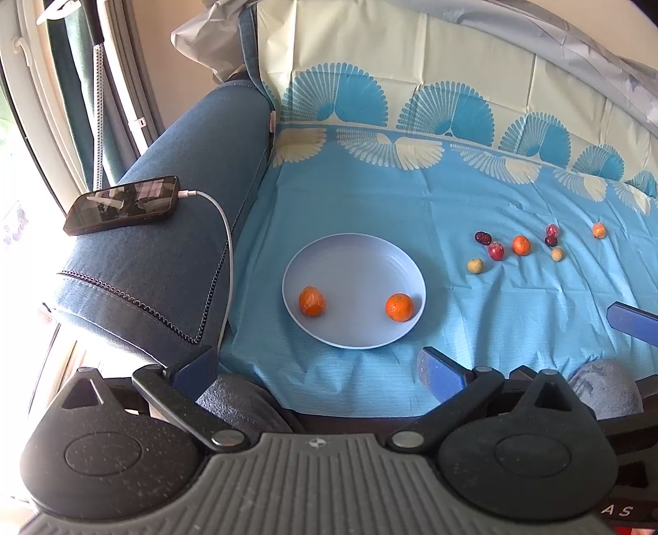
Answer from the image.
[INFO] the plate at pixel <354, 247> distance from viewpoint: 48 cm.
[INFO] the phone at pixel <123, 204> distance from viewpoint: 32 cm.
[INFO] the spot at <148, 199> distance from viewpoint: 33 cm.
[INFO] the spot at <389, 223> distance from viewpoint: 54 cm.
